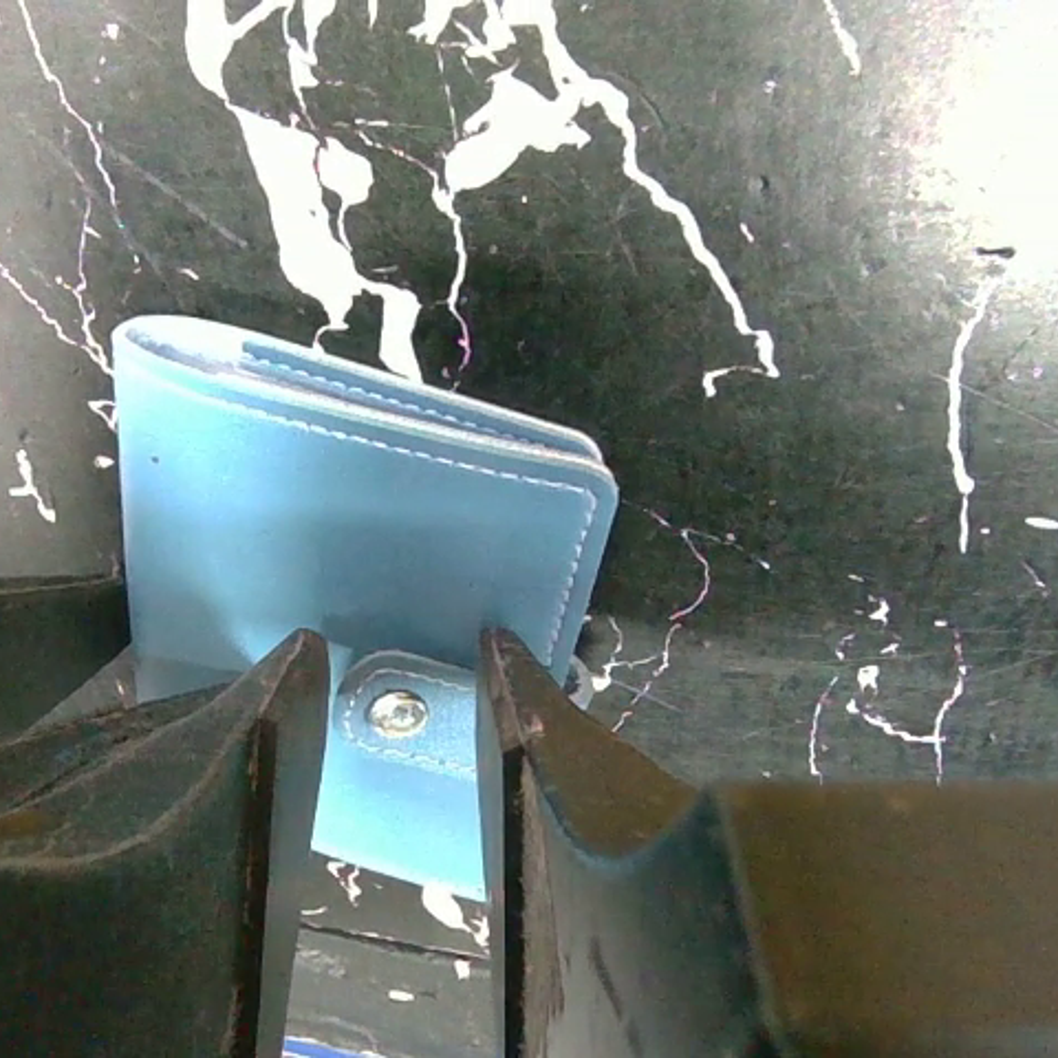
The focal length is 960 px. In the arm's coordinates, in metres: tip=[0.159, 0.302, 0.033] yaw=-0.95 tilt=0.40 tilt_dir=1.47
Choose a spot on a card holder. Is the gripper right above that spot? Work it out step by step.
Card holder: at (349, 508)
Going straight down, the gripper lands at: (394, 651)
Offset right in the picture ~ -0.008 m
Offset up in the picture ~ 0.024 m
Picture right, in the arm's axes = (cos(yaw), sin(yaw)) = (cos(-0.95), sin(-0.95)) = (0.582, -0.813)
Picture up, in the arm's axes = (-sin(yaw), cos(yaw)) = (0.813, 0.582)
Move = offset right * picture right + offset up * picture up = -0.008 * (0.582, -0.813) + 0.024 * (0.813, 0.582) = (0.015, 0.020) m
Goal = tip + move = (0.159, 0.302) + (0.015, 0.020) = (0.174, 0.322) m
Length of the move = sqrt(0.015**2 + 0.020**2) = 0.025 m
Lined up (within 0.02 m)? 0.025 >= 0.02, so no
